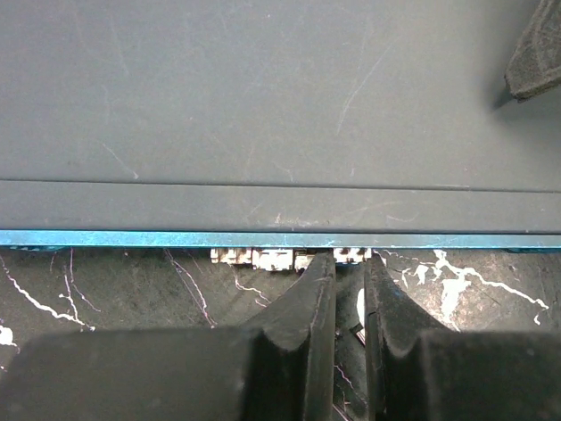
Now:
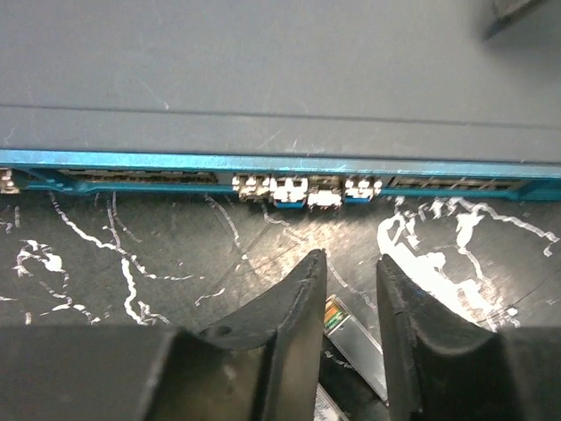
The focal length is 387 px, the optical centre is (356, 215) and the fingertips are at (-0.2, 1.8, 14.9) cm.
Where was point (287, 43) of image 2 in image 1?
[271, 99]
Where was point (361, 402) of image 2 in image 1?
out of view
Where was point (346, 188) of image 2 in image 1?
[334, 255]
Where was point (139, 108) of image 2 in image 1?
[104, 178]
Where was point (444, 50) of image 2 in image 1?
[448, 116]
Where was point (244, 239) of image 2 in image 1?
[213, 308]
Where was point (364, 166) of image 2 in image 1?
[354, 241]
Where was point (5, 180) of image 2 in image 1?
out of view
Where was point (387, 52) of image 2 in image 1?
[383, 113]
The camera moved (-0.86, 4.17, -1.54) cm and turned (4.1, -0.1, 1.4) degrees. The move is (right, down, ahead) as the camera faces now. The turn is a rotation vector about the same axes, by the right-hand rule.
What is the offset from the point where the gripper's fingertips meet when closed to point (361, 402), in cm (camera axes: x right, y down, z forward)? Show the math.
Same point in image 1: out of view, so can't triangulate
Estimated depth ≈ 16.7 cm
Right of the camera = (x − centre x) × depth / focal length = (361 − 356) × 16.7 / 387 = 0.2 cm
Down from the camera = (y − centre y) × depth / focal length = (402 − 215) × 16.7 / 387 = 8.1 cm
From the fingertips = (right, down, depth) − fingertips = (0.2, 8.1, 16.7) − (-0.2, 1.8, 14.9) = (0.4, 6.3, 1.8) cm
Between the fingers? no
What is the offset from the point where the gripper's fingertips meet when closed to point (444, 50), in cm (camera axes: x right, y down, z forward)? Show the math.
Same point in image 1: (448, 116)
Lens distortion: small
Without the rotation = (448, 116) rotated by (-4.1, 0.1, -1.4) degrees = (445, 143)
Parallax in y = 143 − 50 = 93 px
Pixels from centre = 143 − 215 = -72 px
Depth = (focal length × move down − pixels from centre × move ahead) / parallax = (387 × 4.17 − (-72) × (-1.54)) / 93 = (1613.79 − 110.88) / 93 = 1502.91 / 93 = 16.2 cm
Right of the camera = (x − centre x) × depth / focal length = (444 − 356) × 16.2 / 387 = 3.7 cm
Down from the camera = (y − centre y) × depth / focal length = (50 − 215) × 16.2 / 387 = -6.9 cm
From the fingertips = (right, down, depth) − fingertips = (3.7, -6.9, 16.2) − (-0.2, 1.8, 14.9) = (3.9, -8.7, 1.3) cm
Between the fingers? no
